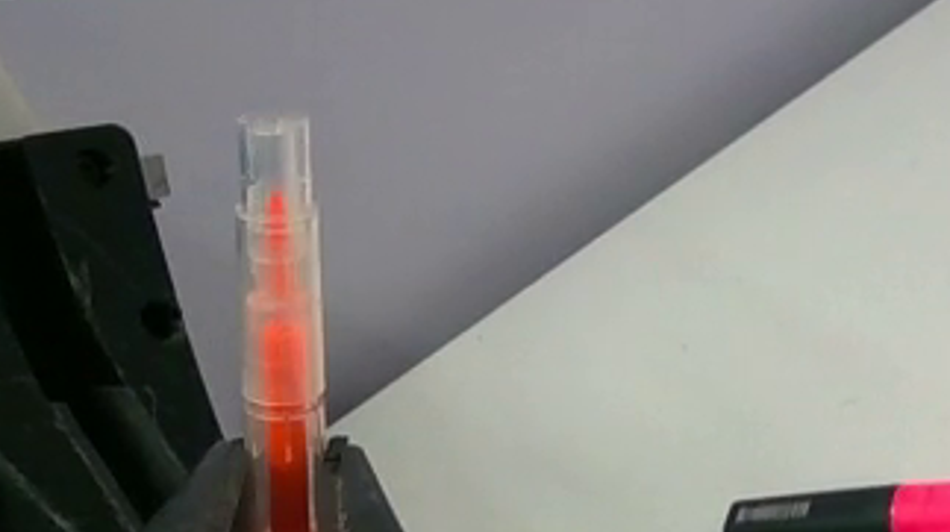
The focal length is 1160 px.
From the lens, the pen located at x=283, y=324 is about 0.13m away.
